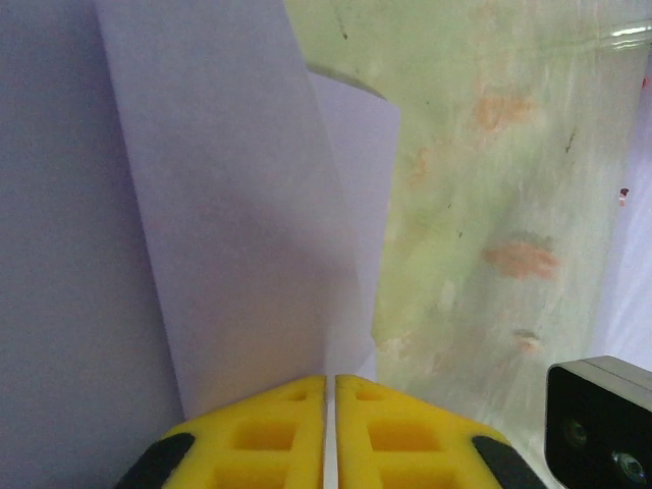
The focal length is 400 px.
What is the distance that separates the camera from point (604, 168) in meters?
0.412

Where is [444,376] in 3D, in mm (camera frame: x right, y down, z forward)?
(49, 54, 164)

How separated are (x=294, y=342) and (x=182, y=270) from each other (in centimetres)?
3.3

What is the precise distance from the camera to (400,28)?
0.346ft

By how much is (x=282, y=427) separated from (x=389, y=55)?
0.091m

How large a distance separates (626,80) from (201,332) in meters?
0.540

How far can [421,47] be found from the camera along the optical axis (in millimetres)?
114

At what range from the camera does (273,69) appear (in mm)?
73

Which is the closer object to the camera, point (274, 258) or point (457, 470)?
point (457, 470)

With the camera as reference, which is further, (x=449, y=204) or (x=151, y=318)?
(x=449, y=204)

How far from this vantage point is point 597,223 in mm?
433

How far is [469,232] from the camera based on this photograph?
0.162 m

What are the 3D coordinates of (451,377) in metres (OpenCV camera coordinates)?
(0.054, 0.057, 0.170)

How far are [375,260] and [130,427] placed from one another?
0.069 meters

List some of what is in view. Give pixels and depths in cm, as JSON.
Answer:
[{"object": "paper", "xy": [245, 255], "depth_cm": 7.6}]

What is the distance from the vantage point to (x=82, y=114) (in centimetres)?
5.4

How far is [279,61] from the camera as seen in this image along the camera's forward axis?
7.4 cm
